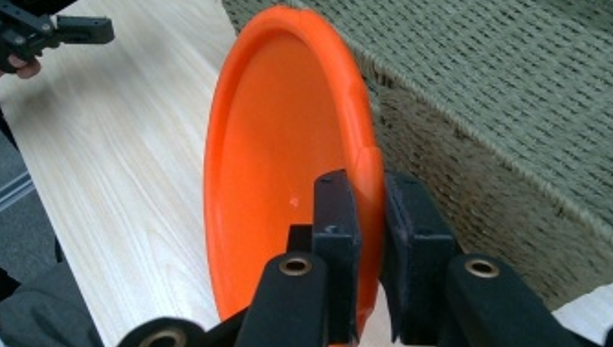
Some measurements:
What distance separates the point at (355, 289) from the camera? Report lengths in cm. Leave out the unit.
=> 7.7
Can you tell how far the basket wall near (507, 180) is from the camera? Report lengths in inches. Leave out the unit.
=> 7.3
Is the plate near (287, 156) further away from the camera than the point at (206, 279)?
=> no
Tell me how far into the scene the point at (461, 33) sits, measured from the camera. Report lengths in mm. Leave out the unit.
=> 366
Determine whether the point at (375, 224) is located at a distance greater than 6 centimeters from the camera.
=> yes
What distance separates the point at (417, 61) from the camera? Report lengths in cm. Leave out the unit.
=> 36.2
